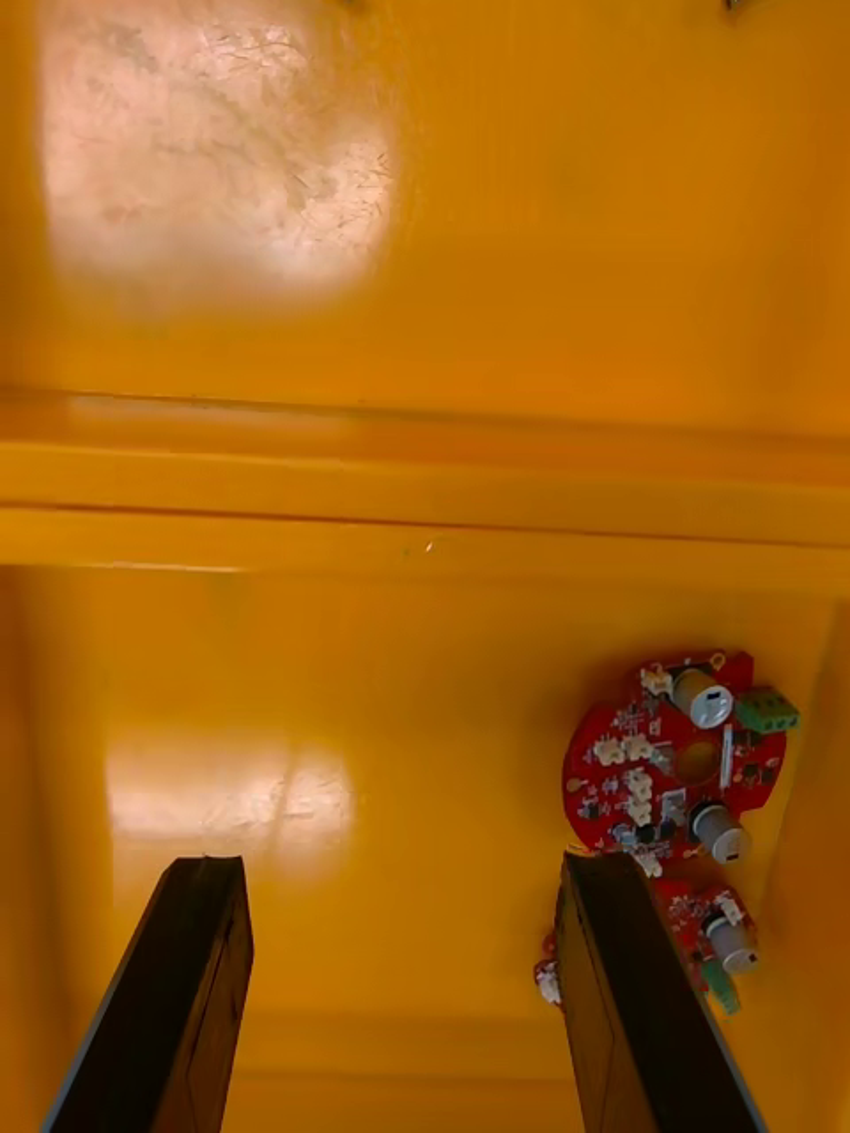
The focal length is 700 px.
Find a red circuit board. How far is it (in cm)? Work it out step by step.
Location: (680, 765)
Edges: (564, 804), (742, 727)
Size in pixels = √((742 − 564)² + (804 − 727)²) = 194 px
Actual size ≈ 7.4 cm
Depth = focal length × actual size ÷ size in pixels = 700 × 7.4 ÷ 194 = 26.7 cm
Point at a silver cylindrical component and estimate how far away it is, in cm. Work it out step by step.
Location: (700, 698)
Edges: (687, 716), (714, 682)
Size in pixels = √((714 − 687)² + (716 − 682)²) = 43 px
Actual size ≈ 1.5 cm
Depth = focal length × actual size ÷ size in pixels = 700 × 1.5 ÷ 43 = 24.4 cm
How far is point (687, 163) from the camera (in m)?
0.207
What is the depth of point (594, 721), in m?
0.246
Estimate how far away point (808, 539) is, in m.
0.176
